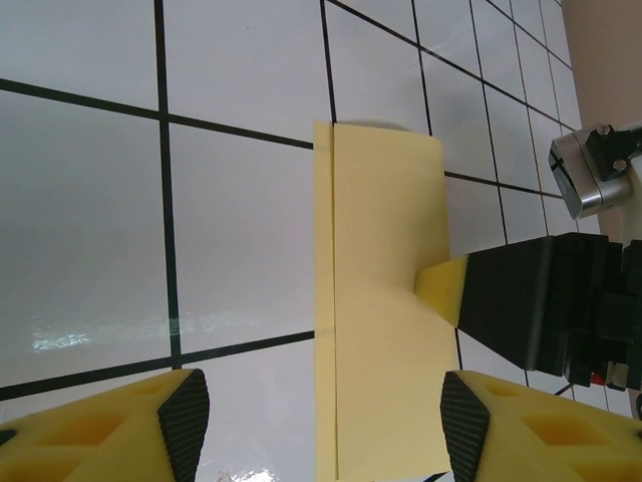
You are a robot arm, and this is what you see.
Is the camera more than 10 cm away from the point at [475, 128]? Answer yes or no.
Yes.

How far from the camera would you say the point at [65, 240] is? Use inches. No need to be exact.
About 5 in.

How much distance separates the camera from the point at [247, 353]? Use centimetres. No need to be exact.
About 17 cm.

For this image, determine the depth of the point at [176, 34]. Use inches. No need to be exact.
About 7 in.

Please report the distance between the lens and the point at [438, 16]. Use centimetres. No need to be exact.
About 33 cm.

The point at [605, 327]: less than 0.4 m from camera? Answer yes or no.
Yes.

